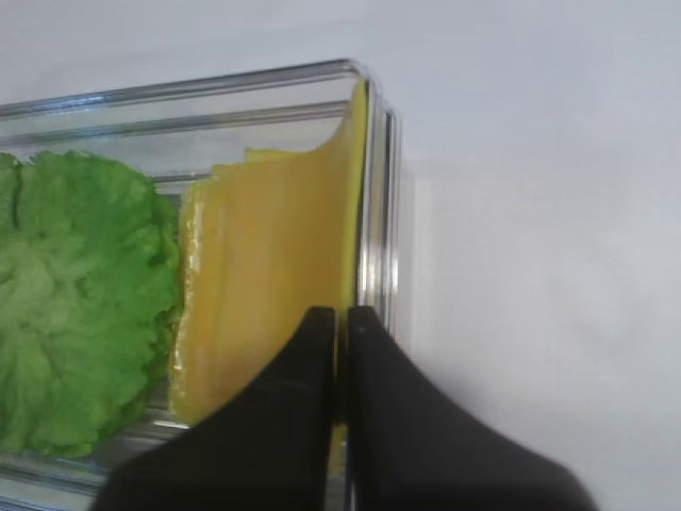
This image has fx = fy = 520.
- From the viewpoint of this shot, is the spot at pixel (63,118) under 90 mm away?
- No.
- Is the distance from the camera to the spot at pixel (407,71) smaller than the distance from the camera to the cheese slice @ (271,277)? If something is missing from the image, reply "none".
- No.
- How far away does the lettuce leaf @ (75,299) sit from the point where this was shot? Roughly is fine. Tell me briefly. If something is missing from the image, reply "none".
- In this image, the depth of the lettuce leaf @ (75,299) is roughly 205 mm.
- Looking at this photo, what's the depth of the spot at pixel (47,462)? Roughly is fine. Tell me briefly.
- The z-distance from the camera to the spot at pixel (47,462) is 200 mm.
